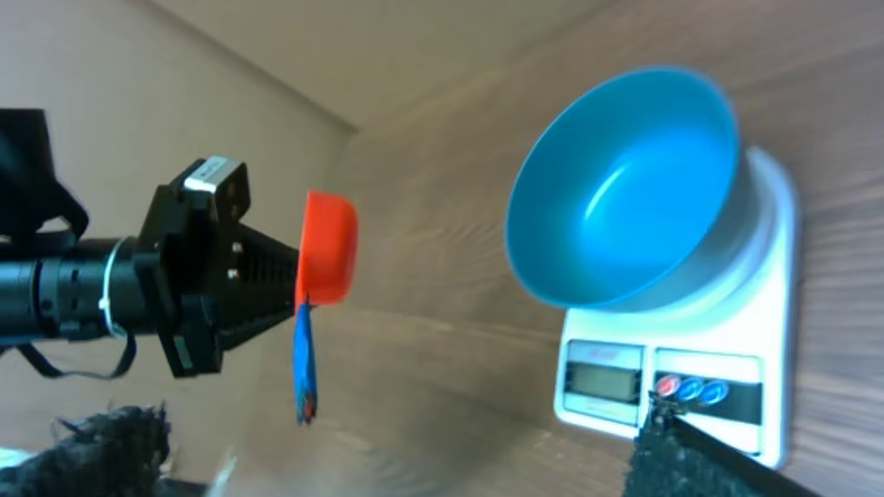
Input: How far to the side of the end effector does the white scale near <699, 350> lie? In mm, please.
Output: right by 184 millimeters
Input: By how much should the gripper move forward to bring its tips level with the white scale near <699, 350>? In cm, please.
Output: approximately 19 centimeters
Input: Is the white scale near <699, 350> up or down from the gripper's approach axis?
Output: down
